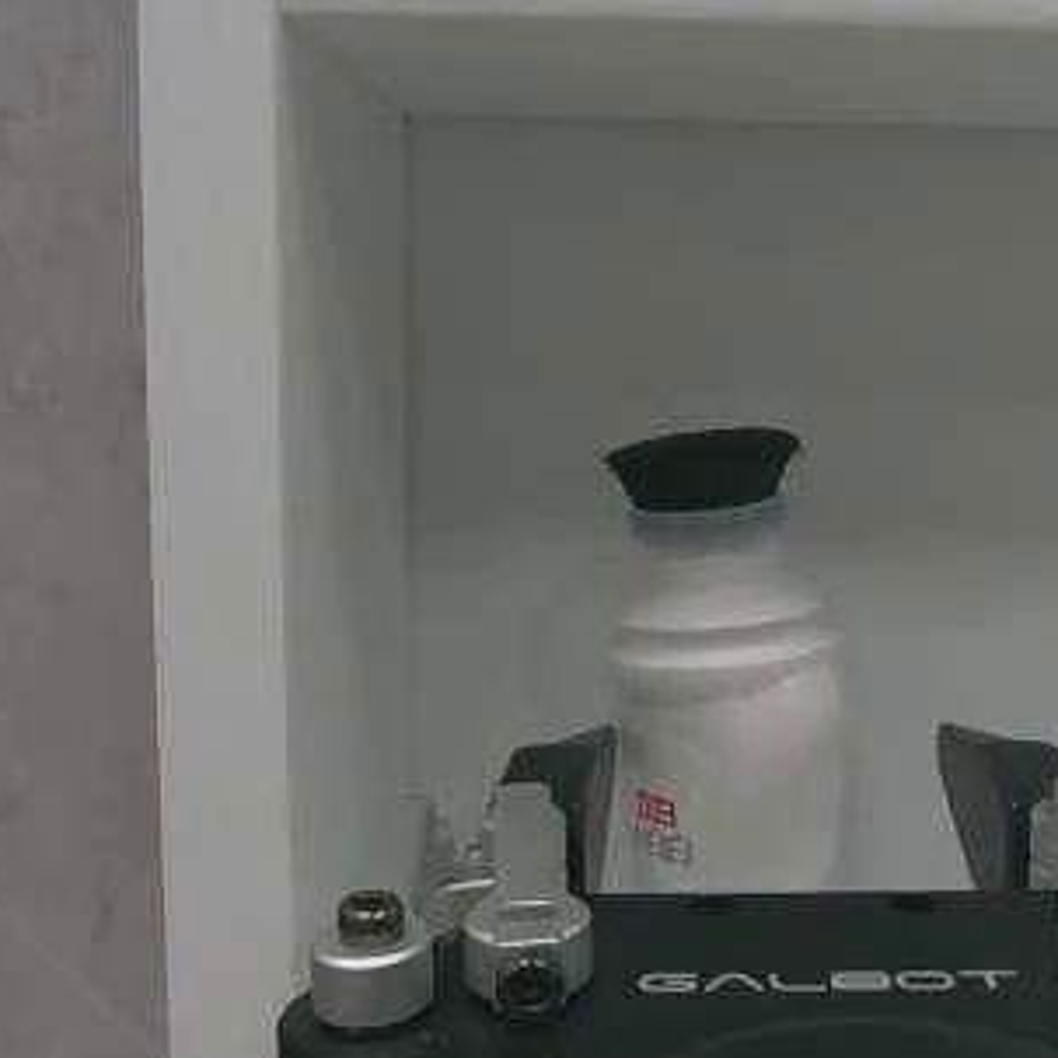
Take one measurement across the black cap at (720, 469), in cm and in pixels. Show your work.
Physical span ≈ 2.6 cm
Opposite edges: (621, 478), (788, 464)
Apparent span = √((788 − 621)² + (478 − 464)²) = 168 px
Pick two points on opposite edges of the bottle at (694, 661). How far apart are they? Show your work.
Physical span ≈ 3.6 cm
Opposite edges: (609, 661), (839, 661)
Apparent span = 839 − 609 = 230 px
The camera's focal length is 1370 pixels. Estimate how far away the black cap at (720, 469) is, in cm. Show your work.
Distance = focal length × physical span ÷ apparent span = 1370 × 2.6 ÷ 168 = 21.2 cm
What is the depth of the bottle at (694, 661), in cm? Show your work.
Distance = focal length × physical span ÷ apparent span = 1370 × 3.6 ÷ 230 = 21.4 cm
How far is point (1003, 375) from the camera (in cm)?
27.3
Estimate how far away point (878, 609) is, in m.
0.276
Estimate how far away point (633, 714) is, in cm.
21.3
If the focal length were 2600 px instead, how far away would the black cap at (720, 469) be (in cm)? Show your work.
Distance = focal length × physical span ÷ apparent span = 2600 × 2.6 ÷ 168 = 40.2 cm
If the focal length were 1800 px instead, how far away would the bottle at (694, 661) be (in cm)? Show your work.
Distance = focal length × physical span ÷ apparent span = 1800 × 3.6 ÷ 230 = 28.2 cm
